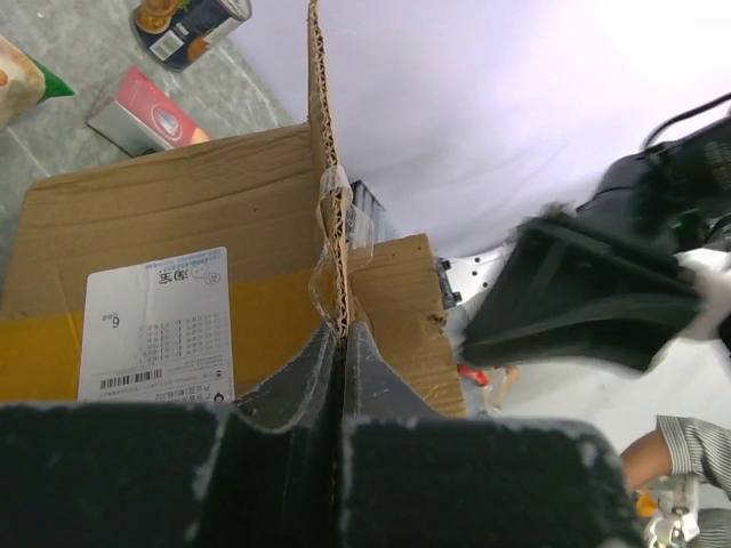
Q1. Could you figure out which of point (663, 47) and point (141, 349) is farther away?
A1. point (663, 47)

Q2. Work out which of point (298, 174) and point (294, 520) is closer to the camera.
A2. point (294, 520)

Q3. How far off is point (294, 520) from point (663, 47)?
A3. 33.2 inches

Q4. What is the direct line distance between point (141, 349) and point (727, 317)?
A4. 12.2 inches

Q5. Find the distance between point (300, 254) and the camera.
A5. 8.6 inches

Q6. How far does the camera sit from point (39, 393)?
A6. 8.3 inches

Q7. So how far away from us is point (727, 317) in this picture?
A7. 9.7 inches

